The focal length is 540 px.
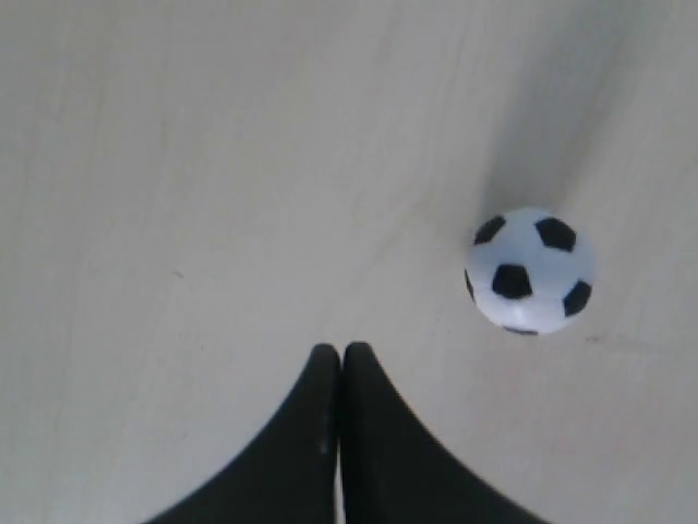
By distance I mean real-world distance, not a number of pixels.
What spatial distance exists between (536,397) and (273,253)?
113 mm

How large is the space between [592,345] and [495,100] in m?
0.099

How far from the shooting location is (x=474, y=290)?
15.5 cm

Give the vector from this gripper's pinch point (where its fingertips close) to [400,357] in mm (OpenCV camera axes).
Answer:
(19, 8, 64)

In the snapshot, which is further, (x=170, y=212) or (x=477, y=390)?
(x=477, y=390)

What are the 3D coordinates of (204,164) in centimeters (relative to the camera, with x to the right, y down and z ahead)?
(-4.0, -2.2, 15.2)

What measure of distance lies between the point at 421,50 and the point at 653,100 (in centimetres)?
8.0

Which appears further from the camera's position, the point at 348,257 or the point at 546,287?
the point at 348,257

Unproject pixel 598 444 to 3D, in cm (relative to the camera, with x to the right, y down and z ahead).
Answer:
(9.9, 8.0, 21.4)

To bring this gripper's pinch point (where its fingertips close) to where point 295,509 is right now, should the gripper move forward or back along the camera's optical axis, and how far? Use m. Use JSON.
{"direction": "back", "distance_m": 0.059}

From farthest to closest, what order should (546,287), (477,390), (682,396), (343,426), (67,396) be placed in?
(682,396), (477,390), (67,396), (546,287), (343,426)

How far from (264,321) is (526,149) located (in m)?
0.099

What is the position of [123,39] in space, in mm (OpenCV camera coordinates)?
(-57, -52, 139)

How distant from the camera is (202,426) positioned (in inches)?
6.98

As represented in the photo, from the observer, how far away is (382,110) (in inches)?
6.21

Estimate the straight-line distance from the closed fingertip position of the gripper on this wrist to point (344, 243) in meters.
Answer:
0.057

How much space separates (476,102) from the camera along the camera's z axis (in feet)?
0.533

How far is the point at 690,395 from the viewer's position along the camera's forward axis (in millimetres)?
215

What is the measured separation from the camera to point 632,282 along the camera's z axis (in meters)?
0.193

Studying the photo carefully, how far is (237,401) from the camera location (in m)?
0.177

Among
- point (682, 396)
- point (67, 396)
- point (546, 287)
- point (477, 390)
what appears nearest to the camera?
point (546, 287)

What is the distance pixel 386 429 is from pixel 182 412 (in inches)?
4.44

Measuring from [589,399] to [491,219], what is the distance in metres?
0.095

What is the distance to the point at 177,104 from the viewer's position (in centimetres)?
14.6

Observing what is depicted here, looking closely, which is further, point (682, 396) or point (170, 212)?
point (682, 396)

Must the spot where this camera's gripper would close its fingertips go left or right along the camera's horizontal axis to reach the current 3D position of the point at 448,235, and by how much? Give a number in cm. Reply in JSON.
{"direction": "right", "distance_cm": 3.3}

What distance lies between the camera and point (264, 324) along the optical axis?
171mm
